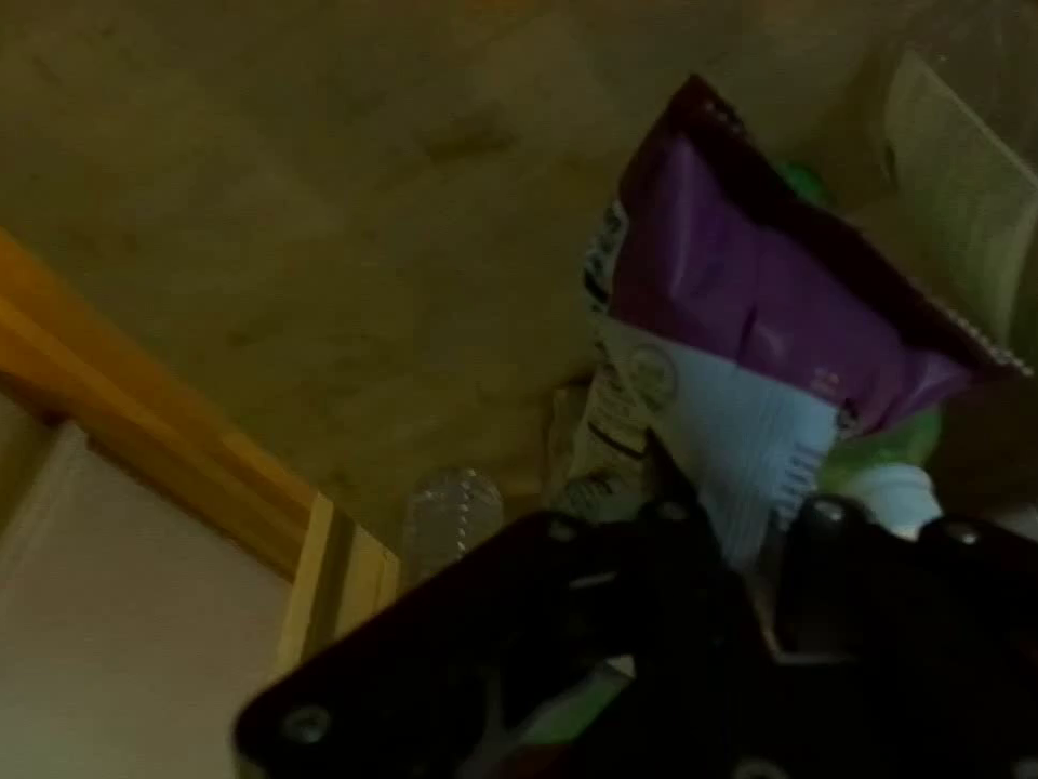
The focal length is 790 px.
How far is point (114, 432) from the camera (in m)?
1.465
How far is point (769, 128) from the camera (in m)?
0.362
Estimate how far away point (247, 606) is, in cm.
158.1
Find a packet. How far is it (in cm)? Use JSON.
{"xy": [780, 344], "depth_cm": 12.8}
